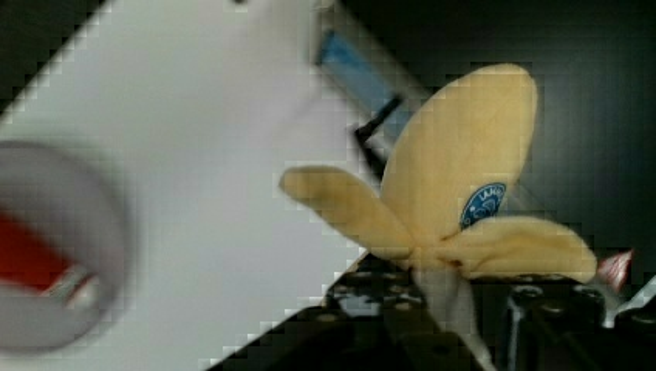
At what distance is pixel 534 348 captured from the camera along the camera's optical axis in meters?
0.12

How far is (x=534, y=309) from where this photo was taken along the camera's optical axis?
0.391ft

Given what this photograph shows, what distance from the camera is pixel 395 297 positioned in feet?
0.39

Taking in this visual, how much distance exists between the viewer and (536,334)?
11.8 cm

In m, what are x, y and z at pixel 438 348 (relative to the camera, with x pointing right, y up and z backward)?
(0.019, -0.030, -0.086)

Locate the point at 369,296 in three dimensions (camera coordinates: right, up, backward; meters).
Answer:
(0.008, -0.029, -0.119)

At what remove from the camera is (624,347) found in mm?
88

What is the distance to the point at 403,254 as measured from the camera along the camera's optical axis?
8.18 inches

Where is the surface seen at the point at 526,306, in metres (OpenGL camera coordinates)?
(0.049, -0.032, -0.122)

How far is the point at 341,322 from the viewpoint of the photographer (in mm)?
110

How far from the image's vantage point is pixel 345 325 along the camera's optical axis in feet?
0.36

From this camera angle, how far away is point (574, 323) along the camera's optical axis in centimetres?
10.7
